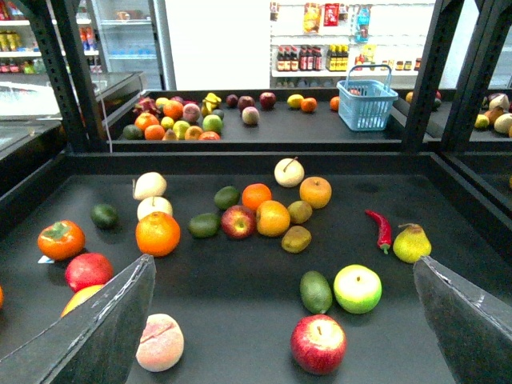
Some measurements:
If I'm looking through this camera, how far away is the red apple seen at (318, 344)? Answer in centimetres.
Around 45.4 centimetres.
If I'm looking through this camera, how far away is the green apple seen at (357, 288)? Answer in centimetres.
Around 55.9 centimetres.
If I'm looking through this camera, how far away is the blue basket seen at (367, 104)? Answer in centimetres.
Around 137.2 centimetres.
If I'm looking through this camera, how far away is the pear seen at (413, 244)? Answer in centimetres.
Around 67.4 centimetres.
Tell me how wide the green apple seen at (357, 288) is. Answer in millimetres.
Close to 83 millimetres.
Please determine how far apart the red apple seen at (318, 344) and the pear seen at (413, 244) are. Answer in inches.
I'd say 13.7 inches.
